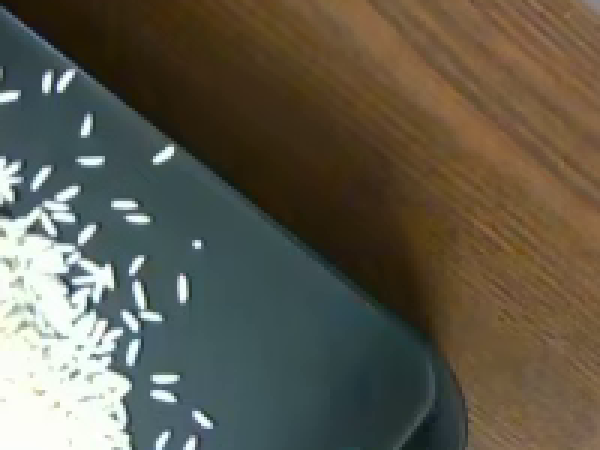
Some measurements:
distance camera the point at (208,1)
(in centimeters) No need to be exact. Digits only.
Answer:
26
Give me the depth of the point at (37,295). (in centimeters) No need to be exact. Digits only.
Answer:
26
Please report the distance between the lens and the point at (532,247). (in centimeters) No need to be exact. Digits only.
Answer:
24
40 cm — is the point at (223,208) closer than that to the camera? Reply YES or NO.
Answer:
YES
